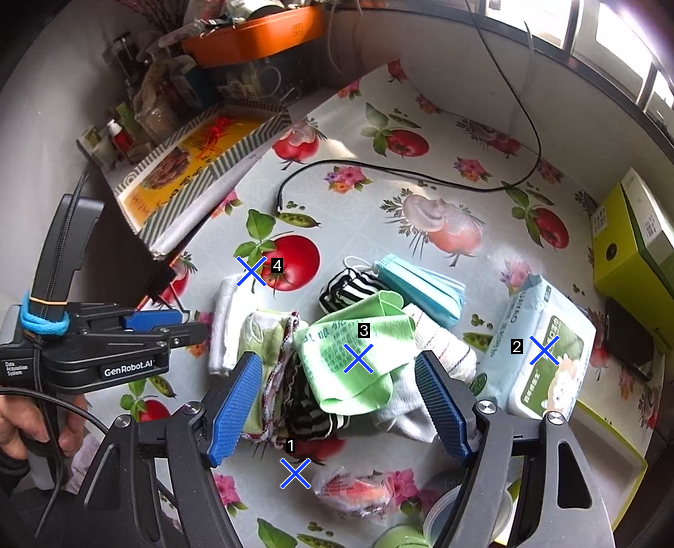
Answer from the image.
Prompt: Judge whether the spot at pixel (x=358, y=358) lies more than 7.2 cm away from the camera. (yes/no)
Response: Yes.

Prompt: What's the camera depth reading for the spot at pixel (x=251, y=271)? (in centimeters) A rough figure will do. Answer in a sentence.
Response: The spot at pixel (x=251, y=271) sits about 24 cm away.

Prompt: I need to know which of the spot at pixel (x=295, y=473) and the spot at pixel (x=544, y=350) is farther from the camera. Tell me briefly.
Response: Probably the spot at pixel (x=295, y=473).

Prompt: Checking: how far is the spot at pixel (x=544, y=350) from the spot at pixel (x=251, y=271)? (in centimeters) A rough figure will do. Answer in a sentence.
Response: They're about 27 cm apart.

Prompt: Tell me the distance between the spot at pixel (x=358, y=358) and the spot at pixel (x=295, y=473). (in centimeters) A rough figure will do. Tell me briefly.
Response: About 14 cm.

